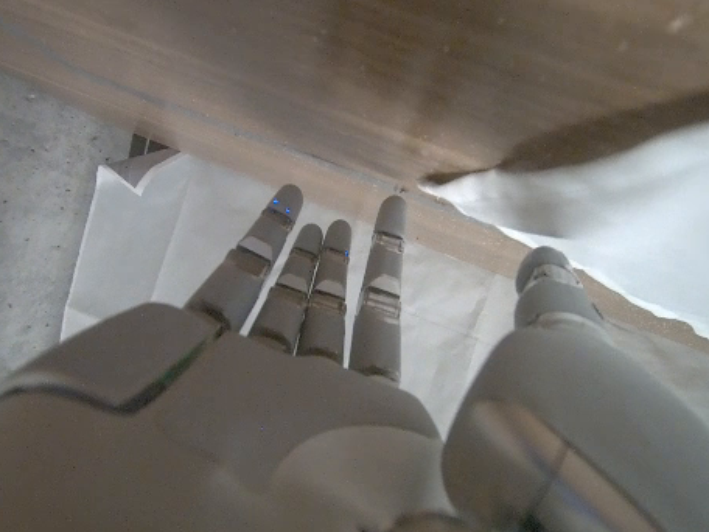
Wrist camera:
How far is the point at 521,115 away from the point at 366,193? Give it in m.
Looks like 0.170 m.
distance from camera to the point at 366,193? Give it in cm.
The camera is 24.9 cm from the point at 366,193.
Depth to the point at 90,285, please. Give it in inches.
19.4 in, roughly.
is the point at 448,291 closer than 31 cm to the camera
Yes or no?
No
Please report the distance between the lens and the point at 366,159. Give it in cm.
16.7 cm, roughly.
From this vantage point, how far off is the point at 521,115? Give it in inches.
Roughly 3.3 in.
